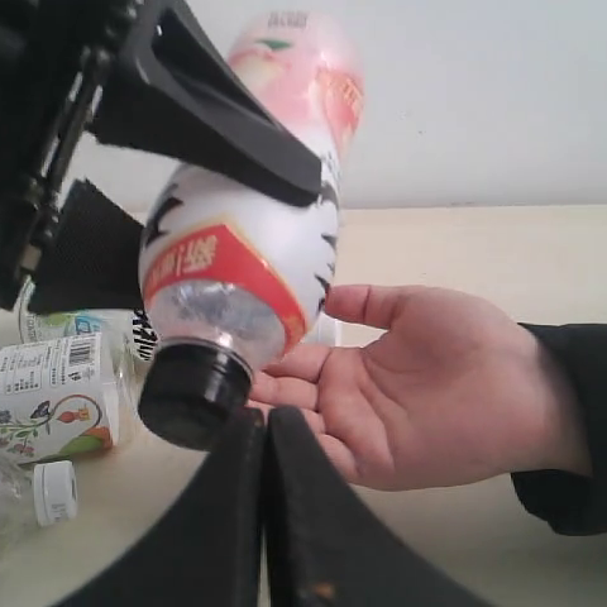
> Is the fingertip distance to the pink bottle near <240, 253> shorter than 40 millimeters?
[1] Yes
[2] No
2
